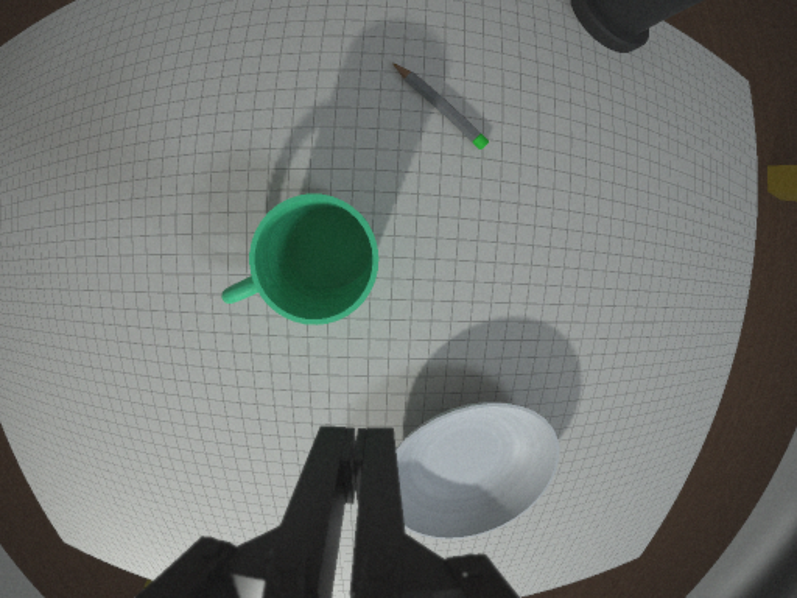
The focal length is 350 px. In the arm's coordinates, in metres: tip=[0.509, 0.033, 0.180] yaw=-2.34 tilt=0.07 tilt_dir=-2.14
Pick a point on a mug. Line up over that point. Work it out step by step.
Mug: at (310, 260)
Where the gripper would land: (363, 304)
Gap right in the image ≈ -0.039 m
Gap up in the image ≈ 0.035 m
Image right, in the arm's axes = (cos(yaw), sin(yaw)) = (cos(-2.34), sin(-2.34)) = (-0.696, -0.718)
Image up, in the arm's axes = (-sin(yaw), cos(yaw)) = (0.718, -0.696)
Move = gap right · image right + gap up · image up = -0.039 · (-0.696, -0.718) + 0.035 · (0.718, -0.696) = (0.052, 0.004) m
Target = tip + move = (0.509, 0.033) + (0.052, 0.004) = (0.561, 0.037) m
Length of the move = √(0.052² + 0.004²) = 0.052 m
Lined up to begin with (within 0.02 m)? 0.052 ≥ 0.02, so no
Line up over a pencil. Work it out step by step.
Pencil: at (442, 106)
Where the gripper would land: (363, 304)
Gap right in the image ≈ 0.058 m
Gap up in the image ≈ 0.151 m
Image right, in the arm's axes = (cos(yaw), sin(yaw)) = (cos(-2.34), sin(-2.34)) = (-0.696, -0.718)
Image up, in the arm's axes = (-sin(yaw), cos(yaw)) = (0.718, -0.696)
Move = gap right · image right + gap up · image up = 0.058 · (-0.696, -0.718) + 0.151 · (0.718, -0.696) = (0.068, -0.147) m
Target = tip + move = (0.509, 0.033) + (0.068, -0.147) = (0.577, -0.114) m
Length of the move = √(0.068² + (-0.147)²) = 0.162 m
Lined up to begin with (within 0.02 m)? 0.162 ≥ 0.02, so no
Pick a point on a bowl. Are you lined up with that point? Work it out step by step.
Bowl: at (475, 469)
Where the gripper would land: (363, 304)
Gap right in the image ≈ 0.103 m
Gap up in the image ≈ -0.169 m
Image right, in the arm's axes = (cos(yaw), sin(yaw)) = (cos(-2.34), sin(-2.34)) = (-0.696, -0.718)
Image up, in the arm's axes = (-sin(yaw), cos(yaw)) = (0.718, -0.696)
Move = gap right · image right + gap up · image up = 0.103 · (-0.696, -0.718) + (-0.169) · (0.718, -0.696) = (-0.193, 0.044) m
Target = tip + move = (0.509, 0.033) + (-0.193, 0.044) = (0.316, 0.077) m
Length of the move = √((-0.193)² + 0.044²) = 0.198 m
Lined up (within 0.02 m)? 0.198 ≥ 0.02, so no
